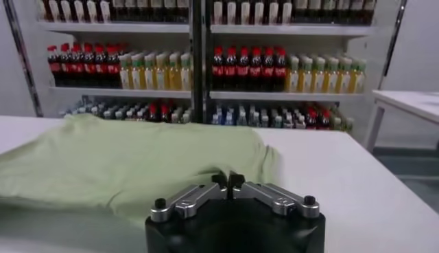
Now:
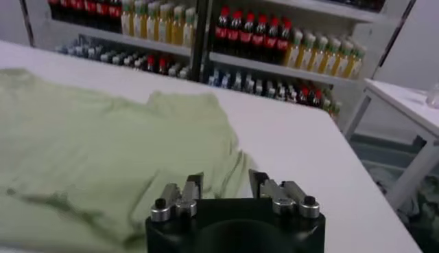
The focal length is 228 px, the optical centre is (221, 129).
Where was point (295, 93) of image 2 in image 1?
[302, 117]
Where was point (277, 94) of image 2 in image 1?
[284, 121]
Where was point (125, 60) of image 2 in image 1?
[128, 113]
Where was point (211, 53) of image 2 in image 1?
[211, 92]
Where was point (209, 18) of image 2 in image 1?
[204, 59]
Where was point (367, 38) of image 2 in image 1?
[363, 51]
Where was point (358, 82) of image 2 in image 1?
[365, 94]
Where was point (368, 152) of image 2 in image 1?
[395, 164]
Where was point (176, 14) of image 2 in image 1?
[172, 61]
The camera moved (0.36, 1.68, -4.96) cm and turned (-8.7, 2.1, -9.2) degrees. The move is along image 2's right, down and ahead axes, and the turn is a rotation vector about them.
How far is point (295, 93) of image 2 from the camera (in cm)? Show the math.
In image 1: (302, 117)
Lens distortion: small
With the camera's turn undone = (302, 117) rotated by (8.7, -2.1, 9.2) degrees = (298, 95)
Disparity in x = 298 - 295 = 3 px, too small to triangulate
Estimated depth ≈ 140.0 cm
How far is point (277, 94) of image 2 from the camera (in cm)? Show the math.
In image 1: (284, 121)
Lens distortion: small
With the camera's turn undone = (284, 121) rotated by (8.7, -2.1, 9.2) degrees = (279, 96)
Disparity in x = 279 - 277 = 2 px, too small to triangulate
Estimated depth ≈ 139.8 cm
